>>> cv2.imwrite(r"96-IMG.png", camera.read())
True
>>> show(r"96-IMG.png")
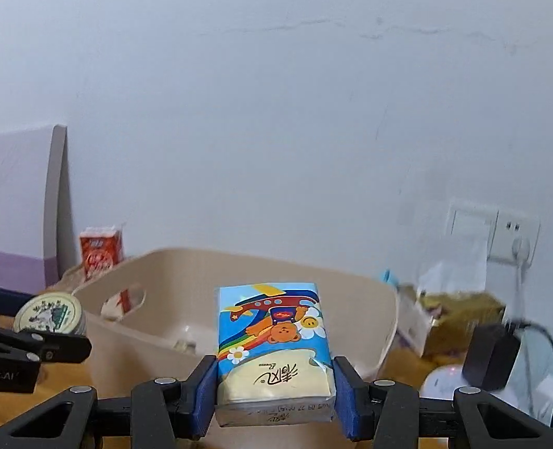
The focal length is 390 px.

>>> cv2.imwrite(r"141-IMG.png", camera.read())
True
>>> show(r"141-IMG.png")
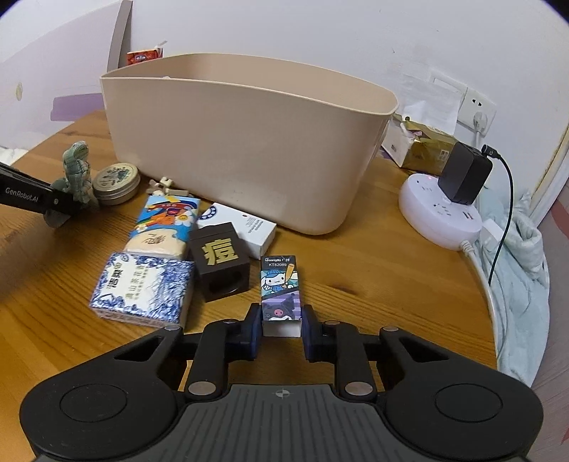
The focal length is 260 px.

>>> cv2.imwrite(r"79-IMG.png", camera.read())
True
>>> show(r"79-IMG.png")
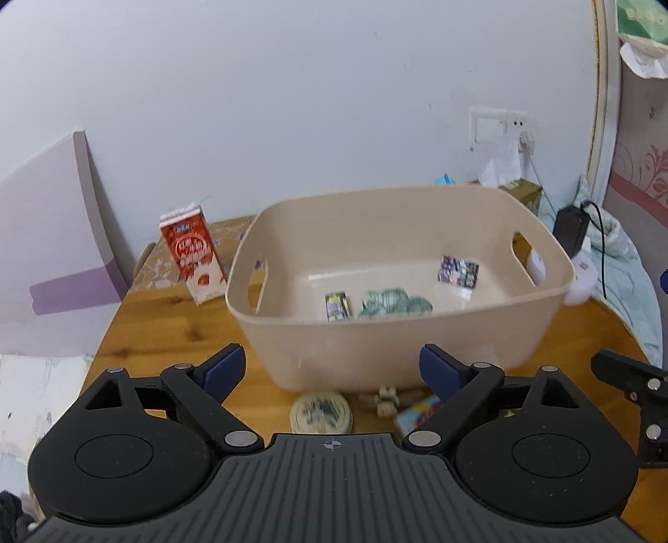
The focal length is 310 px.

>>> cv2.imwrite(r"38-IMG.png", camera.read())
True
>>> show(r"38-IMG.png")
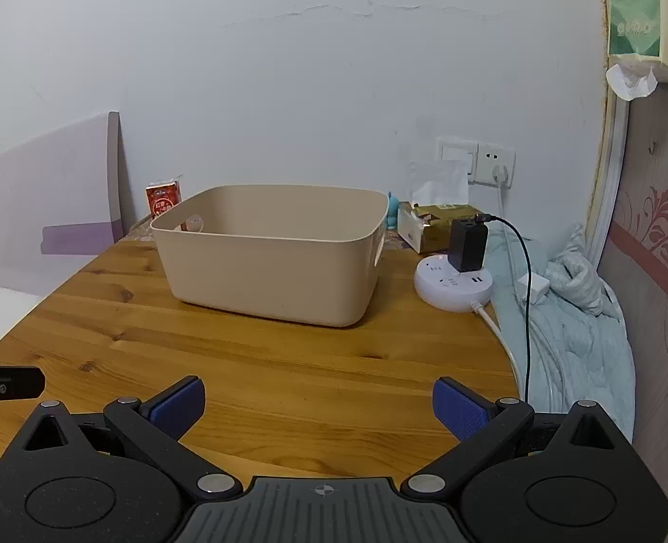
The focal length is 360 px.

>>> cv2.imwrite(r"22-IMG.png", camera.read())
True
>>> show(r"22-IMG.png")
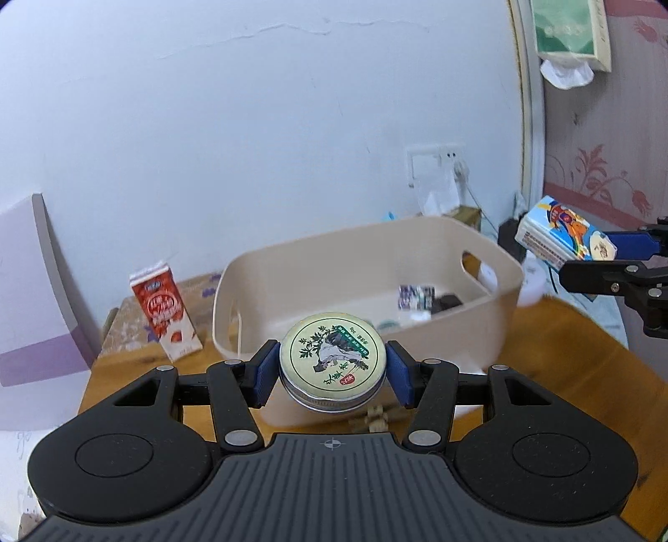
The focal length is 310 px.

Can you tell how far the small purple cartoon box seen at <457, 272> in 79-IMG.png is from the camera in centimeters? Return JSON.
{"estimate_cm": 37.0}
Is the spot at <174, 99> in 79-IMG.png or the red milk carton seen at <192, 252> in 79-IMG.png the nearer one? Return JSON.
{"estimate": "red milk carton seen at <192, 252> in 79-IMG.png"}
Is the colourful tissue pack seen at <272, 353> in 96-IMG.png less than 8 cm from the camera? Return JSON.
{"estimate": false}
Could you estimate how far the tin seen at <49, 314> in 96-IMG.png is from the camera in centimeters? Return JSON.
{"estimate_cm": 21.4}
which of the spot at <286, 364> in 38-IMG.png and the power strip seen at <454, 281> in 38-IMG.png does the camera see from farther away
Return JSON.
{"estimate": "power strip seen at <454, 281> in 38-IMG.png"}
